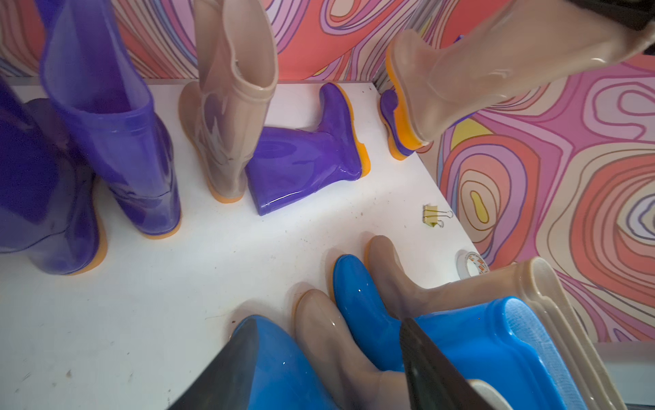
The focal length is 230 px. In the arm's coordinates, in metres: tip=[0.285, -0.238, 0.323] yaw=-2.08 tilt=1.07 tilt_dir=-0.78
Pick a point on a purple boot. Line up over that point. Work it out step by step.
Purple boot: at (140, 169)
Where the gripper would land: (236, 343)
Offset right in the picture ≈ -0.119 m
Offset up in the picture ≈ 0.108 m
Picture right, in the arm's axes = (cos(yaw), sin(yaw)) = (cos(-2.08), sin(-2.08)) = (-0.487, -0.873)
Picture up, in the arm's axes = (-sin(yaw), cos(yaw)) = (0.873, -0.487)
Move = offset right × picture right + offset up × picture up = -0.119 × (-0.487, -0.873) + 0.108 × (0.873, -0.487) = (0.152, 0.051) m
Goal = tip + move = (0.285, -0.238) + (0.152, 0.051) = (0.437, -0.187) m
Distance to move = √(0.152² + 0.051²) = 0.160 m
Lined up before moving (within 0.02 m)? 0.160 ≥ 0.02, so no
